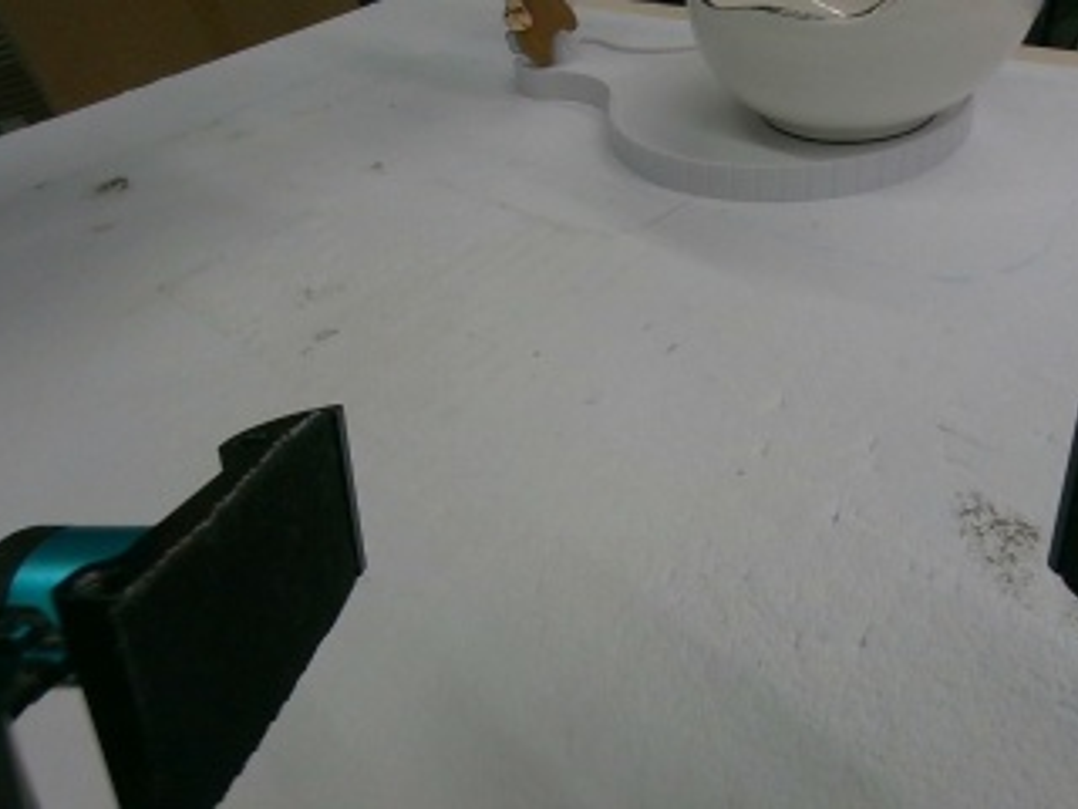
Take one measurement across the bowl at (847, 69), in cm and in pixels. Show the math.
Real size ≈ 10.5 cm
Edges: (712, 70), (995, 70)
Size in the image = 995 - 712 = 283 px
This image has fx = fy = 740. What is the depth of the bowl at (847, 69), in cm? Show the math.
Distance = focal length · real size / size in the image = 740 · 10.5 / 283 = 27.5 cm
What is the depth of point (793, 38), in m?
0.253
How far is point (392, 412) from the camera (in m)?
0.228
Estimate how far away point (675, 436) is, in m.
0.206
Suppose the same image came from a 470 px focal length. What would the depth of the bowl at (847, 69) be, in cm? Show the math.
Distance = focal length · real size / size in the image = 470 · 10.5 / 283 = 17.4 cm
